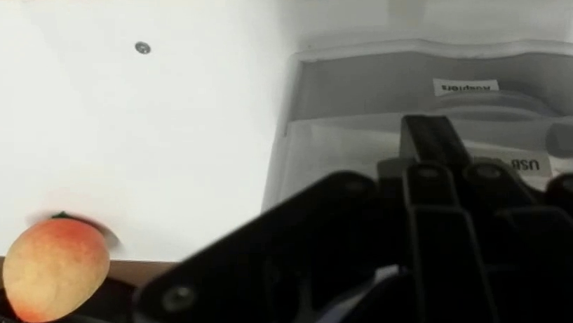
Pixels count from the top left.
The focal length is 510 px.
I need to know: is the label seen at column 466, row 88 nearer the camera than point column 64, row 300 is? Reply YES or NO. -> YES
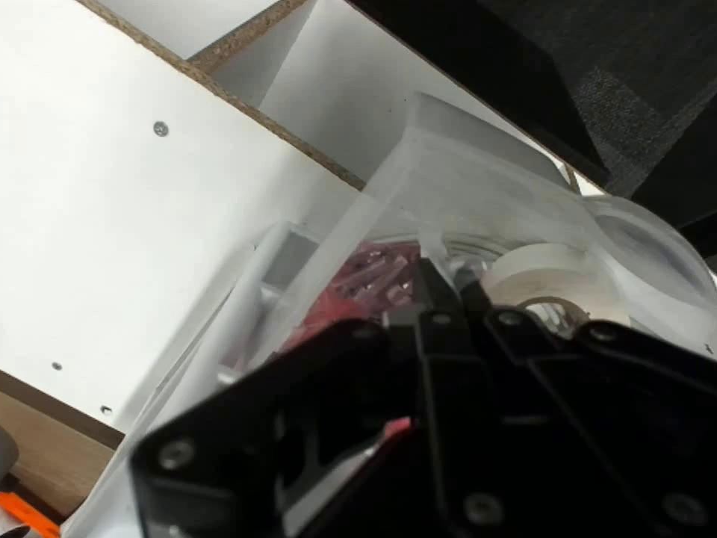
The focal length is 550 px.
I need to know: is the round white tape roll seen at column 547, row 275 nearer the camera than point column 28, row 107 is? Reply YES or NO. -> YES
